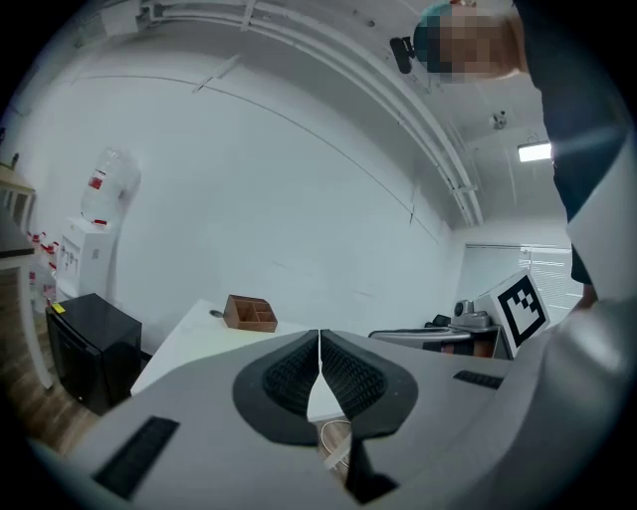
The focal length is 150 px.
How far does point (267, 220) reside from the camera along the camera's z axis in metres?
0.95

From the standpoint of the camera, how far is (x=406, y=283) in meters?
1.58

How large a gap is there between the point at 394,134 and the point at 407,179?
2.022ft

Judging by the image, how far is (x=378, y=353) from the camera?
67 millimetres

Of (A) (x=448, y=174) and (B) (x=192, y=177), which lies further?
(A) (x=448, y=174)

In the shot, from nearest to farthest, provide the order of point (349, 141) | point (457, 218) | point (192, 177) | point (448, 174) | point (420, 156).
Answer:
1. point (192, 177)
2. point (349, 141)
3. point (448, 174)
4. point (420, 156)
5. point (457, 218)

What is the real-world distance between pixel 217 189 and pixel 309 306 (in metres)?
1.03

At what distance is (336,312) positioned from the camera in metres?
1.21

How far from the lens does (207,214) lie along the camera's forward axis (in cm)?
78.9

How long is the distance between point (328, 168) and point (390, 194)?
735 mm

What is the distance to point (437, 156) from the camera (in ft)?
3.90

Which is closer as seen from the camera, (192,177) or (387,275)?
(192,177)

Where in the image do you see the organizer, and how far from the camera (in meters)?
(250,314), 0.613 meters

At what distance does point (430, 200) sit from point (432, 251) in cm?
72.4

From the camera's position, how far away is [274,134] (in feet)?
2.99

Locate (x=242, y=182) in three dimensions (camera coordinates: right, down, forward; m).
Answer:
(-0.499, -0.477, 0.861)

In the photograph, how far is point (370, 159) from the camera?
1290 mm

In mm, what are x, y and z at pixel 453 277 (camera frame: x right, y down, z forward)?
(2126, 343, 1896)
